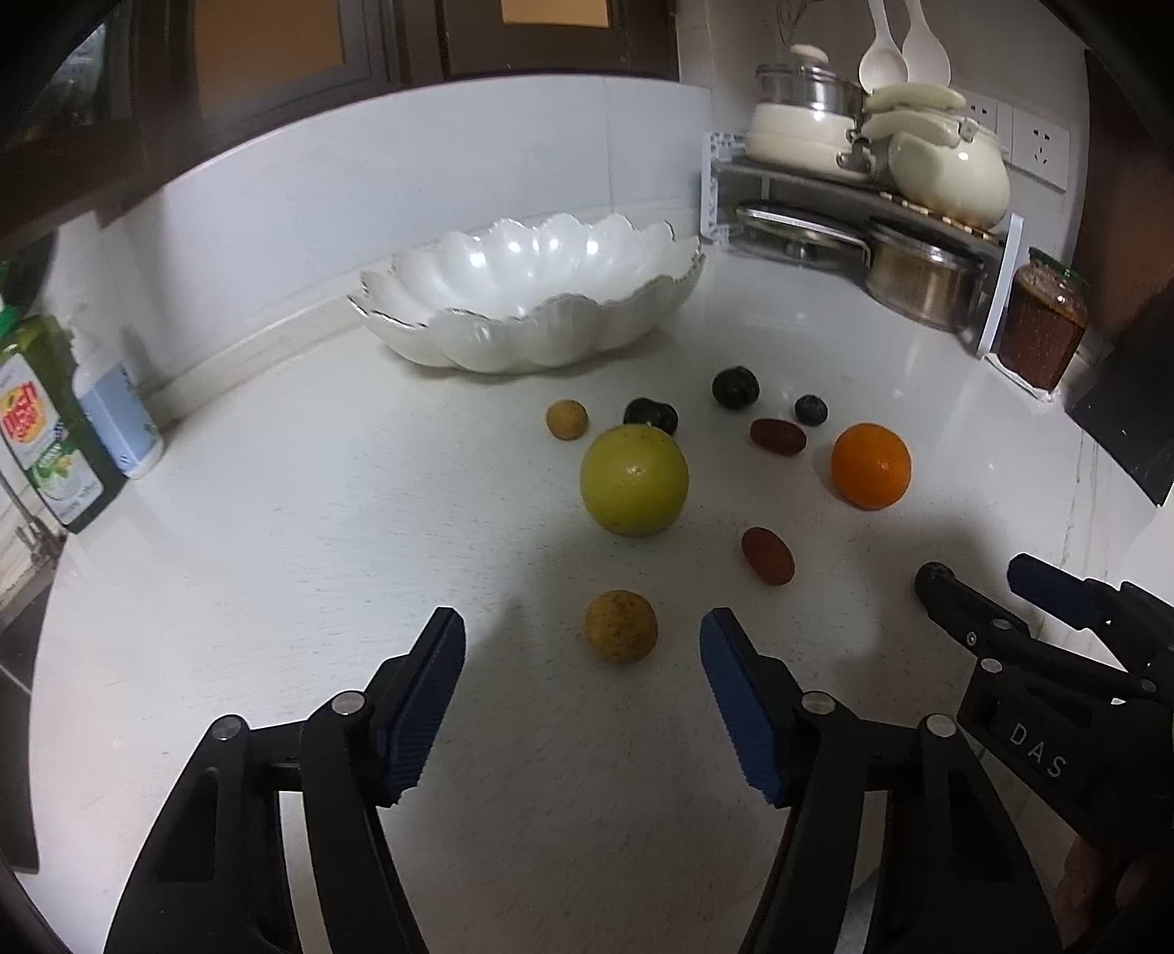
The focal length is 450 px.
Cropping slivers off the image's upper edge, which object is lost sooner, the small yellow-brown fruit at pixel 621,621 or the small dark berry at pixel 735,385?

the small dark berry

Photographed from the same distance, which would take up fewer pixels in the image, the green round fruit at pixel 633,475 or the small yellow-brown fruit at pixel 621,621?

the small yellow-brown fruit

If the picture were flipped upside down, would the small dark berry at pixel 735,385 be below the small yellow-brown fruit at pixel 621,621?

yes

